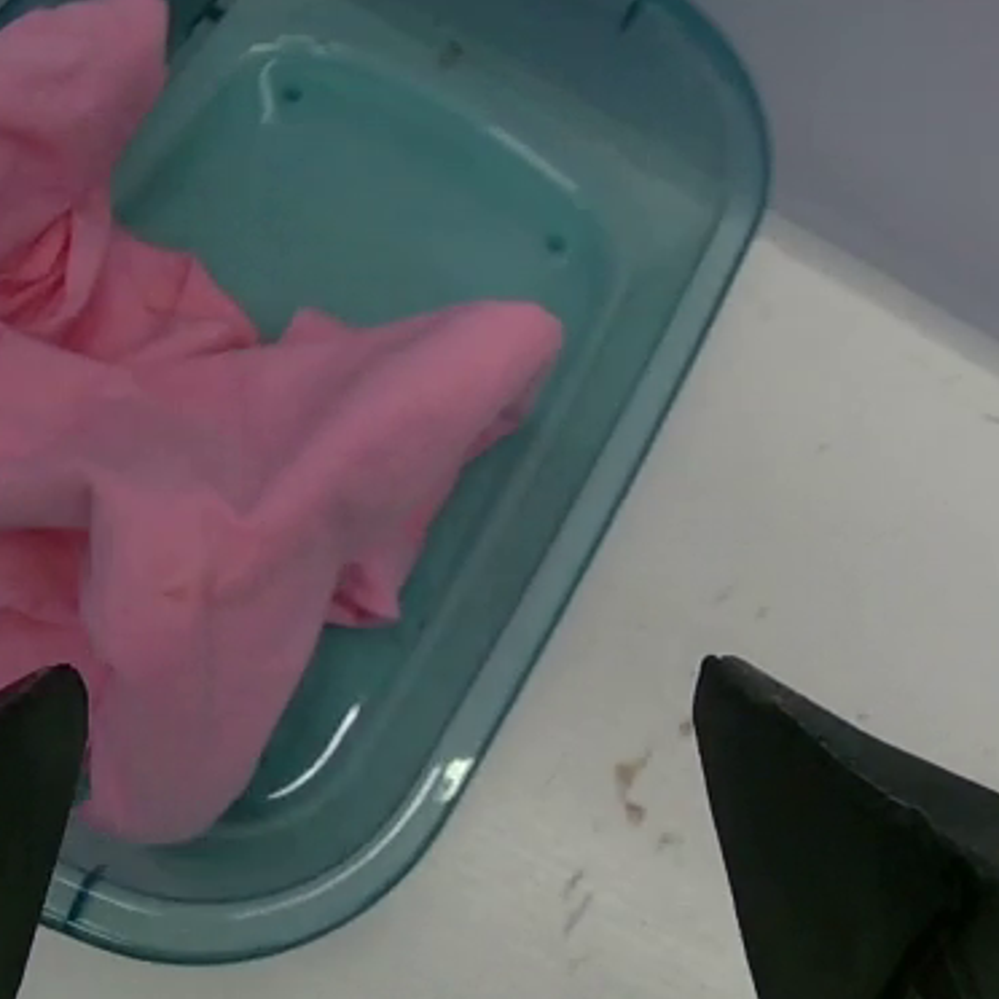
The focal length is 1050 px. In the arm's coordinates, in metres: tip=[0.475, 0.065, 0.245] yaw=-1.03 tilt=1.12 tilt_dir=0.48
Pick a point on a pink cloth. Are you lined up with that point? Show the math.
Pink cloth: pixel (46, 452)
Where the gripper would land if lowered straight down: (340, 754)
Offset right in the picture ≈ -0.086 m
Offset up in the picture ≈ 0.078 m
Picture right, in the arm's axes = (cos(yaw), sin(yaw)) = (cos(-1.03), sin(-1.03)) = (0.515, -0.857)
Picture up, in the arm's axes = (-sin(yaw), cos(yaw)) = (0.857, 0.515)
Move = offset right × picture right + offset up × picture up = -0.086 × (0.515, -0.857) + 0.078 × (0.857, 0.515) = (0.023, 0.114) m
Goal = tip + move = (0.475, 0.065) + (0.023, 0.114) = (0.498, 0.179) m
Length of the move = √(0.023² + 0.114²) = 0.116 m
Lined up (within 0.02 m)? 0.116 ≥ 0.02, so no
